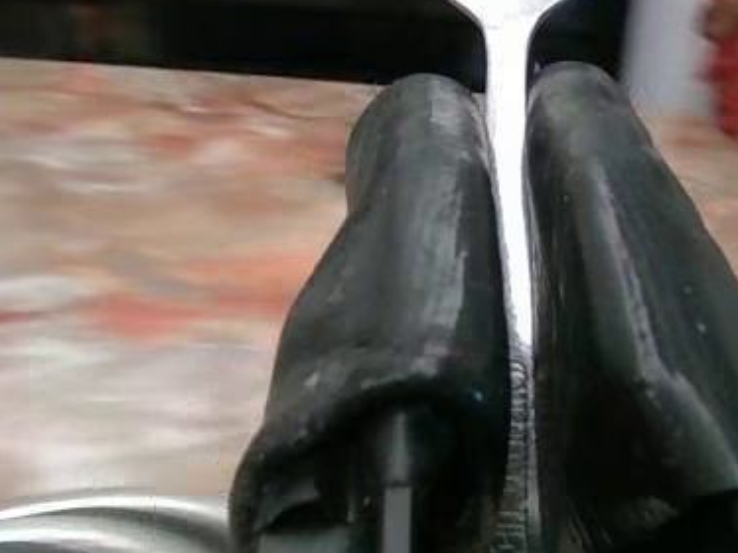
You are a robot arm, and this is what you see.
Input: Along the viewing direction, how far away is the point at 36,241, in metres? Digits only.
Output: 0.523
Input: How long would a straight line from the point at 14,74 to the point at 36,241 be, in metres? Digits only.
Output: 0.486
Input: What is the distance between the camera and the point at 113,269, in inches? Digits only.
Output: 19.4
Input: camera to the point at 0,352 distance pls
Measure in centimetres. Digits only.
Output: 41.6
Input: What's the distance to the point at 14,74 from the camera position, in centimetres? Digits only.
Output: 92.3
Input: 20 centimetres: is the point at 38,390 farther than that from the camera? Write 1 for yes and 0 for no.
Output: 1
